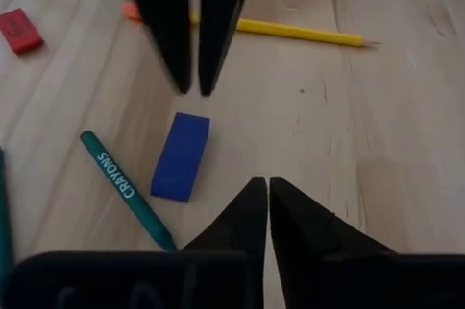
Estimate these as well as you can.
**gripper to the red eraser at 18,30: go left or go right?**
left

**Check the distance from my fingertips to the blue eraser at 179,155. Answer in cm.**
7.4 cm

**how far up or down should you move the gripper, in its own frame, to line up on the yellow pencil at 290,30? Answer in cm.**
5.3 cm up

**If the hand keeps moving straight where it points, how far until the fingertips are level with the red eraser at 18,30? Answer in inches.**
5.2 in

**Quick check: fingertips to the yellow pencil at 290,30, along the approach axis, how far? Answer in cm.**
14.2 cm

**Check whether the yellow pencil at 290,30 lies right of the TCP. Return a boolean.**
true

